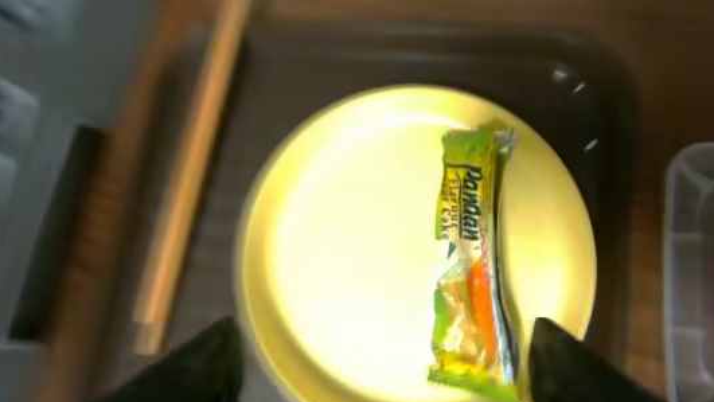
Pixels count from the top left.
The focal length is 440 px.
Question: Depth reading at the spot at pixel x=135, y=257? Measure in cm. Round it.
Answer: approximately 30 centimeters

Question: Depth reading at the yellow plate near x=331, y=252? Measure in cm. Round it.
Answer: approximately 26 centimeters

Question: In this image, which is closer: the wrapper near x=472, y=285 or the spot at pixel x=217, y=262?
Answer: the wrapper near x=472, y=285

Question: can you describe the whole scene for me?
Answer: a round, pale yellow plate sits on a dark tray over a brown, wood-like surface, with a narrow, shiny snack packet on its right side. a long light brown stick-like thing lies to the left of the plate, and part of a clear container shows at the right edge. blurry dark shapes poke in at the bottom, likely the gripper's fingers.

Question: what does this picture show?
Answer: a pale yellow plate on a dark tray with a green and yellow pandan flavour cake packet lying on it, seen from above.

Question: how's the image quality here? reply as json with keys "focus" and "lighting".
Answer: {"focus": "soft and blurry overall, though some large print is readable", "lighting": "bright in the middle with a washed-out patch, darker around it"}

